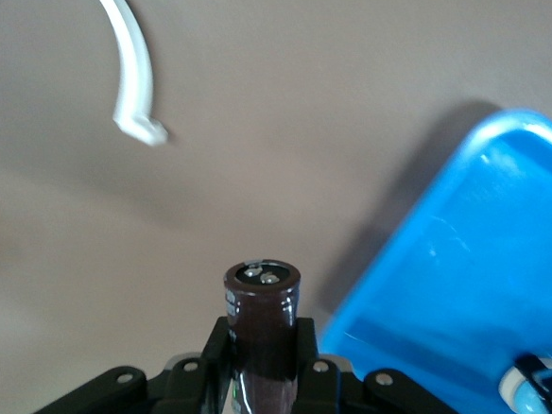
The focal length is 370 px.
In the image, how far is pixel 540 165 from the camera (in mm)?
278

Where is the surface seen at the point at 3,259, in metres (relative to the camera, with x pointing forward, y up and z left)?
(0.324, -0.046, 0.238)

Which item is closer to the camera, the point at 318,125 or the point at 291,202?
the point at 318,125

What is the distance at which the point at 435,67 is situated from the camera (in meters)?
0.26

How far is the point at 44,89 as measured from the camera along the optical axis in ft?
0.89

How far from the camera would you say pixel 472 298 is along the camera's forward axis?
1.071 ft

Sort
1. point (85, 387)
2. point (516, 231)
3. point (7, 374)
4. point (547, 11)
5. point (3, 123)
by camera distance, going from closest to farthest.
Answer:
point (85, 387)
point (547, 11)
point (3, 123)
point (516, 231)
point (7, 374)

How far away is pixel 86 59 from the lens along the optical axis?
10.35 inches

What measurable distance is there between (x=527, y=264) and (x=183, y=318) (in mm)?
315

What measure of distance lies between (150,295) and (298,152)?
18.7cm

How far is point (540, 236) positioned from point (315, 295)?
0.20 m

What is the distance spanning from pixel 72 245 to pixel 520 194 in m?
0.38

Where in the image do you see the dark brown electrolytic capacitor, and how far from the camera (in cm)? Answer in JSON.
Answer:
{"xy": [263, 341], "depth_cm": 13.4}

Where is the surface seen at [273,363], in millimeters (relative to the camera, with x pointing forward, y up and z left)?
(137, -59, 1)

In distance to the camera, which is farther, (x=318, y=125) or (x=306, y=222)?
(x=306, y=222)

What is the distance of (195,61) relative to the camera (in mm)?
262

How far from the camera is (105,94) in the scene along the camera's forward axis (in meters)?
0.27

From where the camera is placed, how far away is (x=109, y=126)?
28.0 centimetres
